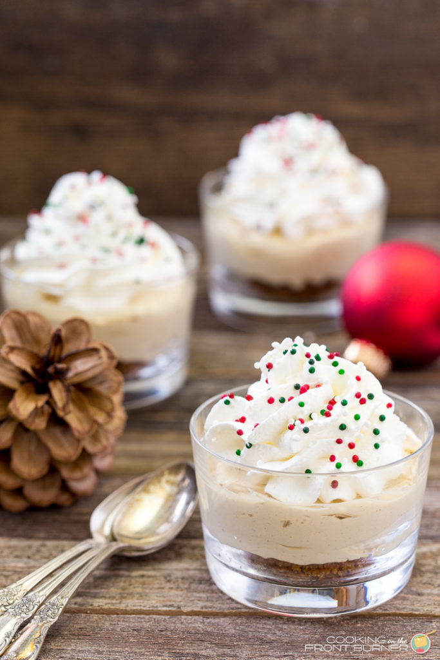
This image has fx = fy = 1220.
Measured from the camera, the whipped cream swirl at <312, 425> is 38.1 centimeters away.
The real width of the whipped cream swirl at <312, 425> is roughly 6.6 centimeters.
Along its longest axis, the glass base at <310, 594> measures 5.8 centimeters.
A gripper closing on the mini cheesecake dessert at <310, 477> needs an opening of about 7.3 centimeters.
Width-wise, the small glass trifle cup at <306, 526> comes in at 6.9 centimeters.
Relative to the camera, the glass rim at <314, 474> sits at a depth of 36.9 centimeters.
